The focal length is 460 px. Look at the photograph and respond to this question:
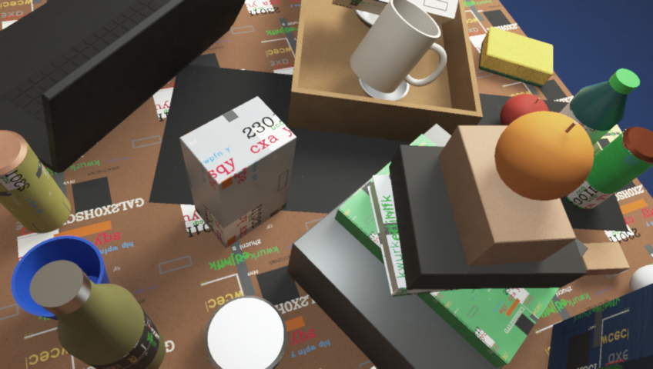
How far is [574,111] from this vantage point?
61.1 cm

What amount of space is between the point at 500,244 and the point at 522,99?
0.394m

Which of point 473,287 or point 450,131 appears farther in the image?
point 450,131

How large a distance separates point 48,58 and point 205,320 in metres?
0.438

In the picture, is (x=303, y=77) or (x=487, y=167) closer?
(x=487, y=167)

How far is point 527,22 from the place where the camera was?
1996 mm

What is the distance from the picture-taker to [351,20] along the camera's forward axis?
0.787 metres

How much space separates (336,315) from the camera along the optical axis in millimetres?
504

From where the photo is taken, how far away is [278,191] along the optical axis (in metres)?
0.531

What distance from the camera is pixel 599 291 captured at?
0.597 metres

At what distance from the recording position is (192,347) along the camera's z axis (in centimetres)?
49.1

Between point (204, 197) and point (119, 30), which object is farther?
point (119, 30)

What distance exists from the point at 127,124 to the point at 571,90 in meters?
1.751

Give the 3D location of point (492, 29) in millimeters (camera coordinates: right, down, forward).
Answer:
(283, -264, 780)

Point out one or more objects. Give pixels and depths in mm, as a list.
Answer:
- box (495,206): 361 mm
- can (246,334): 472 mm
- bottle (97,319): 323 mm

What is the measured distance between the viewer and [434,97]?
724 mm

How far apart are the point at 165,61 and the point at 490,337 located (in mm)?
487

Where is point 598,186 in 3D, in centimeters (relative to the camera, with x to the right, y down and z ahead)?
(36.2, 0.3, 60.9)
